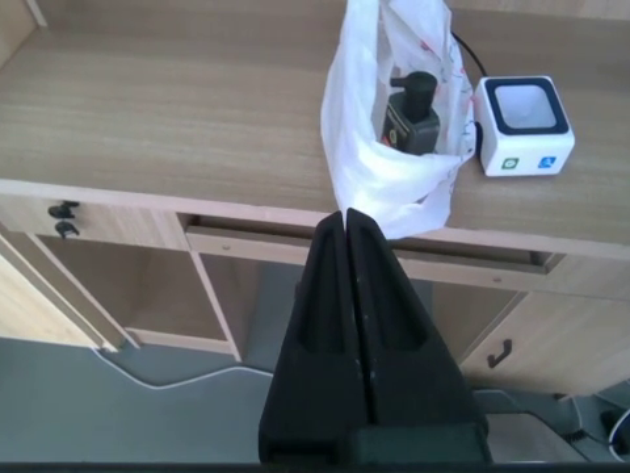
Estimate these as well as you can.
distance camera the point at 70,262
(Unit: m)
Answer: Approx. 0.720 metres.
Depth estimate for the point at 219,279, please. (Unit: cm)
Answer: Approx. 73.9 centimetres.
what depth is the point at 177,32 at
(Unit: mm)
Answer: Approx. 649 millimetres.
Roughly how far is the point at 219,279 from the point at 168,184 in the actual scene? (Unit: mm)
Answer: Approx. 295 millimetres.
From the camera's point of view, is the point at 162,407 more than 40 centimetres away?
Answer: Yes.
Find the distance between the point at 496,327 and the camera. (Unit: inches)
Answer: Approx. 26.9 inches.
